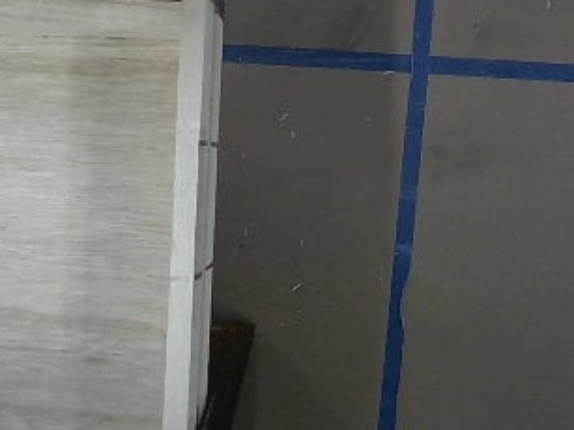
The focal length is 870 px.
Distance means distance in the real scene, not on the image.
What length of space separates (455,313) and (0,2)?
0.299 meters

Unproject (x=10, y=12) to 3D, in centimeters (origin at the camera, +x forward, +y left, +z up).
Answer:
(34.7, 11.2, 8.2)

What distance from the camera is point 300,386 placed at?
0.511 metres

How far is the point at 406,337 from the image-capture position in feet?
1.653

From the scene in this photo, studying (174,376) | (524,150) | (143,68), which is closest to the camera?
(174,376)

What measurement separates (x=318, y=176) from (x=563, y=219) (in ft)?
0.458

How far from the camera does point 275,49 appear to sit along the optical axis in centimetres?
48.0

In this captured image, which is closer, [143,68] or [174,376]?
[174,376]

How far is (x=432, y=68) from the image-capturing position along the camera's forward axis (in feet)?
1.569

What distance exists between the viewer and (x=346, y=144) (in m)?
0.487

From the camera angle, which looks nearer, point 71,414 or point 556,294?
point 71,414

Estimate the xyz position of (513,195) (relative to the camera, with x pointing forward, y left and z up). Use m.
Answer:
(0.488, -0.127, 0.011)

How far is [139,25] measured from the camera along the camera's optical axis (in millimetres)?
346

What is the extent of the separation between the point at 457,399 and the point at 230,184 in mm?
181

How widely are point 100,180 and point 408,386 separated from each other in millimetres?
233

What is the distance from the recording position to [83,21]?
34.9 centimetres

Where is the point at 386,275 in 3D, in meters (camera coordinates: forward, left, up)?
(0.498, -0.057, -0.035)

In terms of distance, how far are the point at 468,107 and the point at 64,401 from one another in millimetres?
263

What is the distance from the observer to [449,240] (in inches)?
19.44

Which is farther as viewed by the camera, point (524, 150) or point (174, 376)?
point (524, 150)

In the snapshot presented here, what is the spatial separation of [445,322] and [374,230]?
0.067 m

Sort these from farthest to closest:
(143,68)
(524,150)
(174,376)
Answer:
(524,150), (143,68), (174,376)

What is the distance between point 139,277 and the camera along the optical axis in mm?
375
